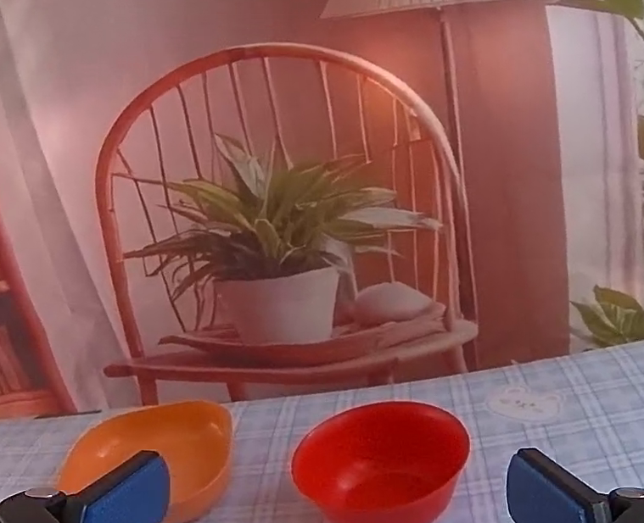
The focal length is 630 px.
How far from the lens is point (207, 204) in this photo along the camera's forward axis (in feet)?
2.340

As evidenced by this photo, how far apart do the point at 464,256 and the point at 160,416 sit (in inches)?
15.17

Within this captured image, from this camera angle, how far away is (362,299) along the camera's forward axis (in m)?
0.742

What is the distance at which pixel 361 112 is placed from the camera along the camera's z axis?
2.173ft

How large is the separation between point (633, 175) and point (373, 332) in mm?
362

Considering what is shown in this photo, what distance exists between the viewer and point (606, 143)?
25.83 inches

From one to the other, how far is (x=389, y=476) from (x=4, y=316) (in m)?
0.600

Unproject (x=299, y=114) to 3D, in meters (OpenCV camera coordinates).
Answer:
(-0.025, -0.158, 0.668)

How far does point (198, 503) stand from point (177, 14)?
0.491 meters

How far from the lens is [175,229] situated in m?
0.728

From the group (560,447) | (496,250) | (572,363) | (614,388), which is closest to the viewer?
(560,447)

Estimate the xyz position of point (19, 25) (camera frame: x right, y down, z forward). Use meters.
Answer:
(-0.352, -0.281, 0.646)

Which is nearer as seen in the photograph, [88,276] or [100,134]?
[100,134]

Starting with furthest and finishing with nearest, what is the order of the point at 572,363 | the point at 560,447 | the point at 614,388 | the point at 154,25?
the point at 154,25 > the point at 572,363 > the point at 614,388 > the point at 560,447

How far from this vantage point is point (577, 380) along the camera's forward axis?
0.537 metres

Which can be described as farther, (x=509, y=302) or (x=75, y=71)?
(x=509, y=302)

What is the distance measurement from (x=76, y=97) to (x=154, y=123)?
0.331 ft

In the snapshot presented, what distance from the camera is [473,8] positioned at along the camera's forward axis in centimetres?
61.0

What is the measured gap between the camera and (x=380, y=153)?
2.227 ft

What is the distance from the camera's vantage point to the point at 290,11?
0.627 metres

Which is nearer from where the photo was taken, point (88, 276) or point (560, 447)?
point (560, 447)

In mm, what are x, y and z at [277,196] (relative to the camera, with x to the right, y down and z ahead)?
(-50, -73, 703)

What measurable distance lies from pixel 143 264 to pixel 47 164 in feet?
0.565
